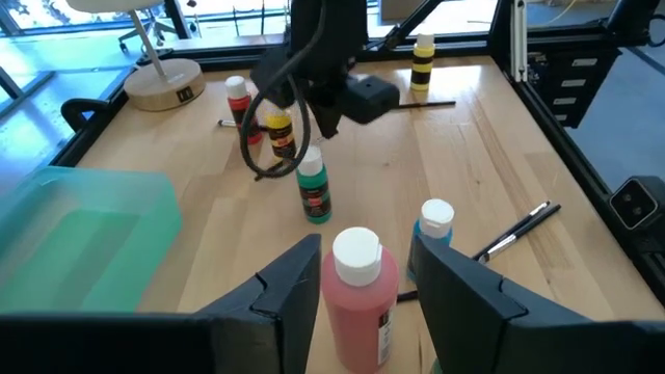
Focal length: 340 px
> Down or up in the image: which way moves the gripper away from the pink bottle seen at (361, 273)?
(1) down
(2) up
(2)
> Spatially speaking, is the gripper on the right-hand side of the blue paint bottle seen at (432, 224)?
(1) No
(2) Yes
(1)
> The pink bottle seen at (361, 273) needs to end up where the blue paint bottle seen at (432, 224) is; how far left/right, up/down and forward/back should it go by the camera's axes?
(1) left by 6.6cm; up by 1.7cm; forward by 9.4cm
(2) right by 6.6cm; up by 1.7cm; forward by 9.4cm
(2)
